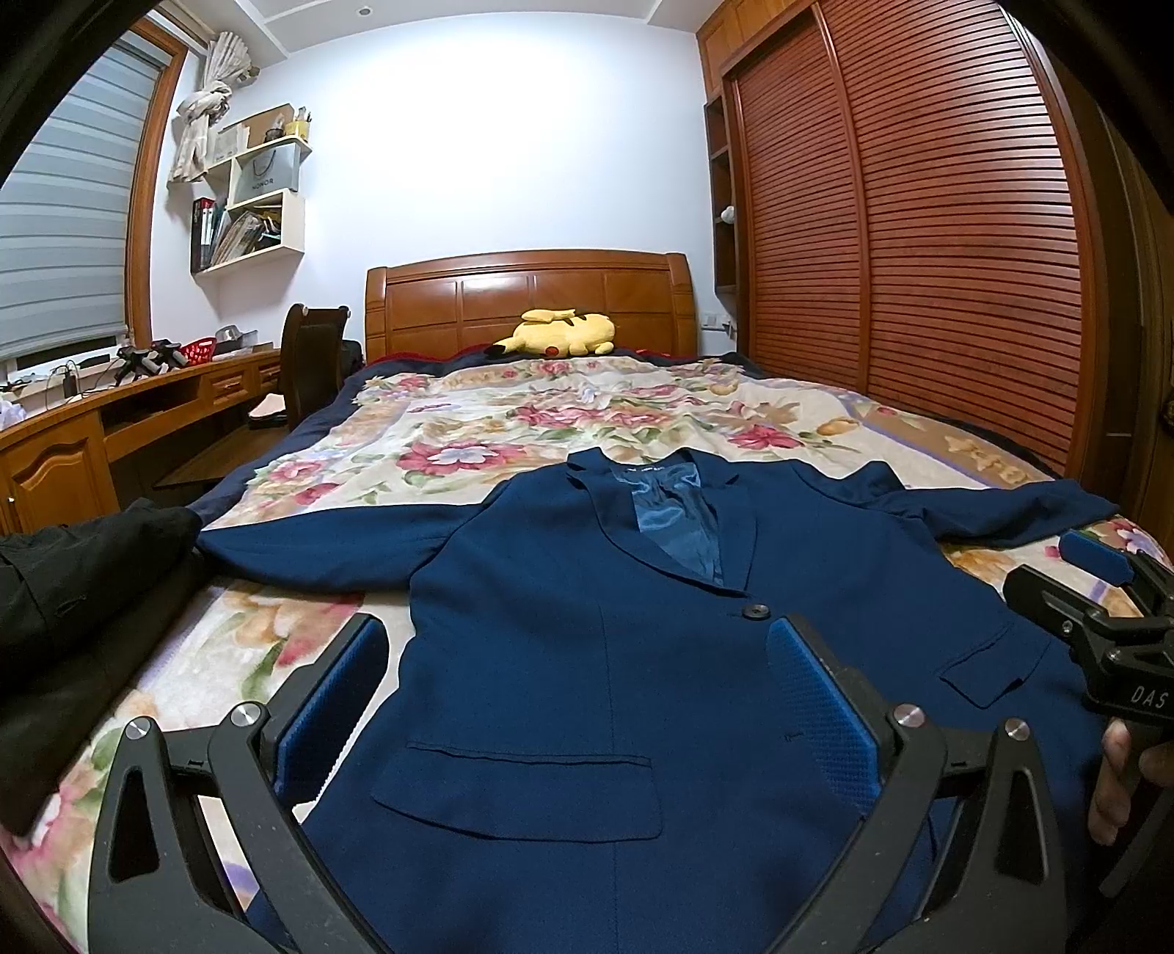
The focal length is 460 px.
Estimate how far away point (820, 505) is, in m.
0.427
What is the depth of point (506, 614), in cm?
26.9
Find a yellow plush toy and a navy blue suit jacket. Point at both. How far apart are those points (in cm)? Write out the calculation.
Yellow plush toy: at (561, 334), depth ≈ 154.0 cm
Navy blue suit jacket: at (587, 660), depth ≈ 23.8 cm
Difference in the image plane ≈ 65.7 cm
Depth difference = 154.0 - 23.8 = 130.2 cm
Straight-line distance = sqrt(difference in the image plane^2 + depth difference^2) = sqrt(65.7^2 + 130.2^2) = 145.8 cm
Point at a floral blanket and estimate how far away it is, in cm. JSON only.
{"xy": [513, 425], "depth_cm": 85.1}
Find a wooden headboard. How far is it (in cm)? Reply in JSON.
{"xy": [528, 293], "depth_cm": 166.8}
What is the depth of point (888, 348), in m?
0.882
